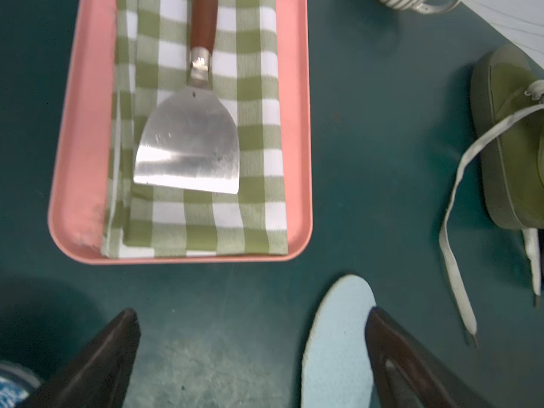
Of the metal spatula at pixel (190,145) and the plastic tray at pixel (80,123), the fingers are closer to the metal spatula.
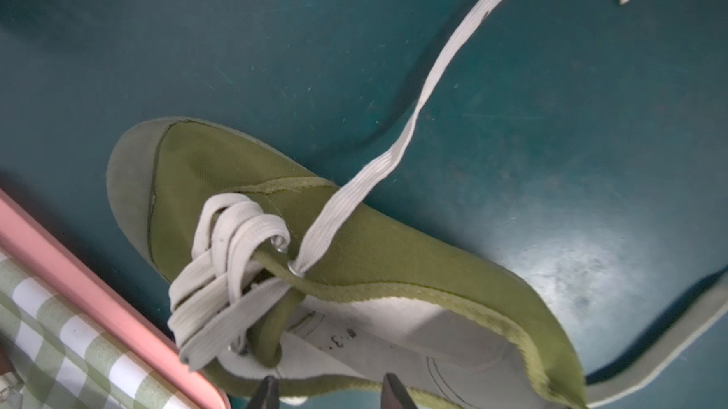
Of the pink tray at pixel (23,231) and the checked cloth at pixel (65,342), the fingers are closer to the checked cloth.
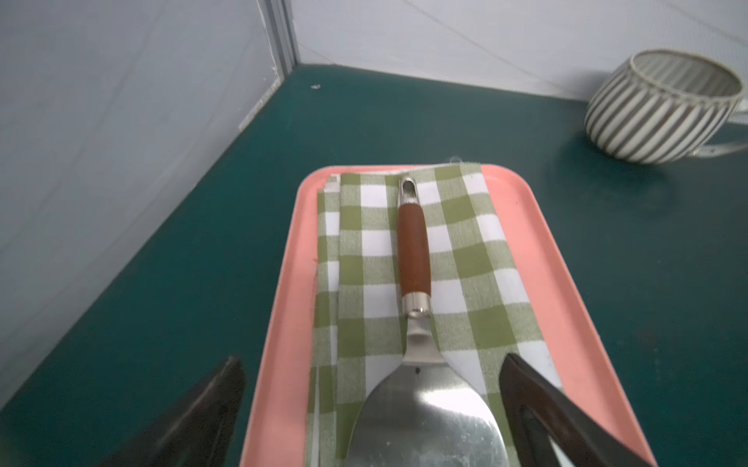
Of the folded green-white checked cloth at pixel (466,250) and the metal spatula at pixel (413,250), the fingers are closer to the metal spatula.
